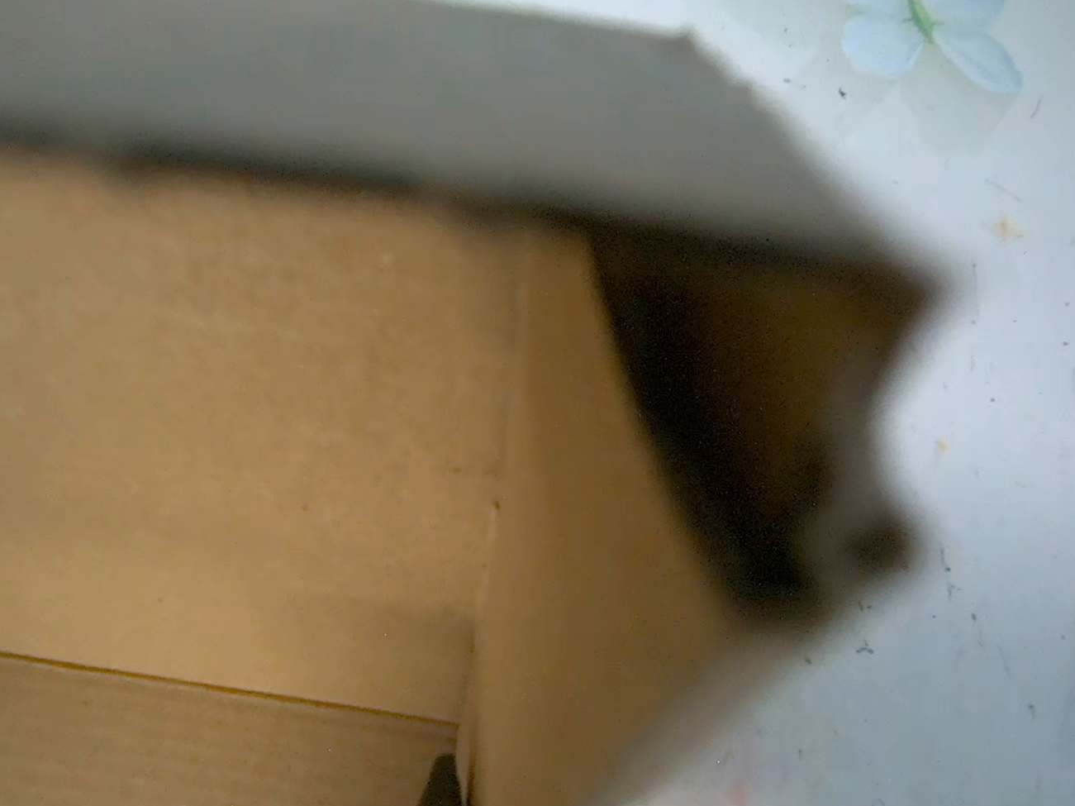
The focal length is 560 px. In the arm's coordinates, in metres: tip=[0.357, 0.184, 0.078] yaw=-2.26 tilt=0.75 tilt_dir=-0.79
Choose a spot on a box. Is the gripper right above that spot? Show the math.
Box: at (78, 374)
Going straight down, the gripper lands at: (448, 726)
Error right in the image ≈ -0.060 m
Error up in the image ≈ 0.057 m
Image right, in the arm's axes = (cos(yaw), sin(yaw)) = (cos(-2.26), sin(-2.26)) = (-0.636, -0.772)
Image up, in the arm's axes = (-sin(yaw), cos(yaw)) = (0.772, -0.636)
Move = error right × image right + error up × image up = -0.060 × (-0.636, -0.772) + 0.057 × (0.772, -0.636) = (0.082, 0.010) m
Target = tip + move = (0.357, 0.184) + (0.082, 0.010) = (0.439, 0.194) m
Length of the move = √(0.082² + 0.010²) = 0.083 m
Lined up (within 0.02 m)? 0.083 ≥ 0.02, so no
